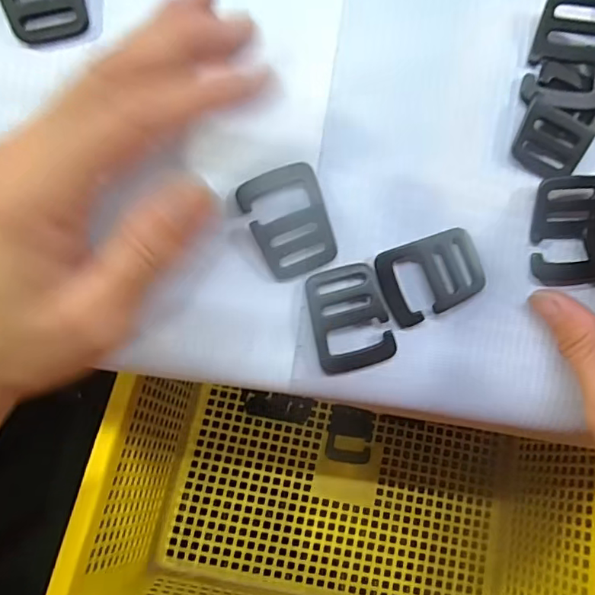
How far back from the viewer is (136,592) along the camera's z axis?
1.023 feet

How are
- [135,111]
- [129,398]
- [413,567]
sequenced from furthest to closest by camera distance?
[413,567], [129,398], [135,111]

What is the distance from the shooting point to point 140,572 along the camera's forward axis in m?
0.334

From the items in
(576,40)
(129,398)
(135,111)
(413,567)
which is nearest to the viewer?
(135,111)

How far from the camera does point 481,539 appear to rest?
1.189 ft

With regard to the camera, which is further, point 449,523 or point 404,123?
point 449,523

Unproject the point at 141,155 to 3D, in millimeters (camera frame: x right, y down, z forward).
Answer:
(-43, -39, 150)

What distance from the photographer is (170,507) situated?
0.362 m

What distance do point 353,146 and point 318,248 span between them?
0.045 metres

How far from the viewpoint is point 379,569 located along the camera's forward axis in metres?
0.353

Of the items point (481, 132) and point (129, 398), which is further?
point (129, 398)

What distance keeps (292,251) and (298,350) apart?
1.65 inches

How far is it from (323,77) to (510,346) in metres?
0.138

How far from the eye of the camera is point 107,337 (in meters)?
0.164

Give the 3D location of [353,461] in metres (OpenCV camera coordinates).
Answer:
(0.043, 0.124, 0.374)

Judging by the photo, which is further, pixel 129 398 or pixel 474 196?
pixel 129 398

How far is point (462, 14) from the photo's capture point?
212 mm

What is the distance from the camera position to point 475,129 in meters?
0.214

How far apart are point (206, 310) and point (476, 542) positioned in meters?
0.287

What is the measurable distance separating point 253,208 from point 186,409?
21.0 centimetres

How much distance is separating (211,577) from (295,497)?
78 millimetres

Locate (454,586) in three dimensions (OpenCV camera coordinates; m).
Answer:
(0.115, 0.211, 0.351)

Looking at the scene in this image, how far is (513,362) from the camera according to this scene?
0.704 feet
